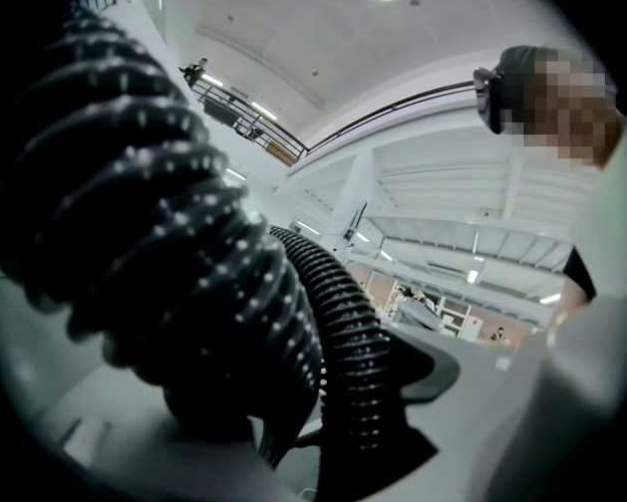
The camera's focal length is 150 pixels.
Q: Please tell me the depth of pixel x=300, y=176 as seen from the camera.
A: 2.96 meters
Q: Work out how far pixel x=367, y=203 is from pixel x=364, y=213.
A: 0.12 meters
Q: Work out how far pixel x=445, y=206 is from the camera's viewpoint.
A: 2.03 meters
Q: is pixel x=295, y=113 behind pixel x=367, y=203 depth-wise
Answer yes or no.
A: Yes
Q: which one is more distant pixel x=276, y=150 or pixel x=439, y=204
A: Pixel x=276, y=150
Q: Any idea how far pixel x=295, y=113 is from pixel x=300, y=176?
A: 4.46 meters
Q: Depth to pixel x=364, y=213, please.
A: 1.45 meters
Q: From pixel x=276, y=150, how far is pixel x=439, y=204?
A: 3.84 meters
